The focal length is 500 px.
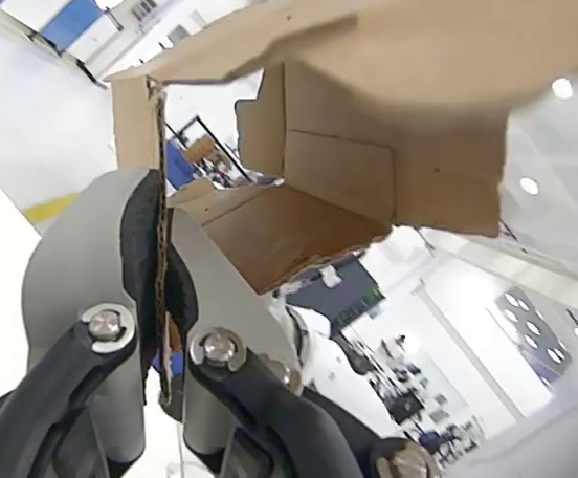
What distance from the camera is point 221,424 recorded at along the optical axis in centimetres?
8.7

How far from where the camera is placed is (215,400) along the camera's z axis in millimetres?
85

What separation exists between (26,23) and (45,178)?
9.438 ft

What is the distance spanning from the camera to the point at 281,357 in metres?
0.10

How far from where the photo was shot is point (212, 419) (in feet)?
0.29

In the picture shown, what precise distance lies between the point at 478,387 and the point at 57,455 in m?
7.38

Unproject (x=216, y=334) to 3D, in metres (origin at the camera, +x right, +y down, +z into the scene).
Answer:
(-0.013, 0.018, 0.093)

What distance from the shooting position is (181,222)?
124 mm

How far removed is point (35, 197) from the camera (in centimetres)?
262.8

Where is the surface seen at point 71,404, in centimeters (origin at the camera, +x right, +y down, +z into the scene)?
(-3.4, 2.7, 7.5)

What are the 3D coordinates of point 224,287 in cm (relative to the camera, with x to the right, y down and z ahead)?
(-1.4, 1.0, 10.8)

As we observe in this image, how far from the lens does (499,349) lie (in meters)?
6.97

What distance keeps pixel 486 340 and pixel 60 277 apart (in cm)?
743.2

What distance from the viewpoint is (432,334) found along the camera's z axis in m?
7.08

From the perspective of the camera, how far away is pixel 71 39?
18.153 feet

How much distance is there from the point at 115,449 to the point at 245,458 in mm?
25
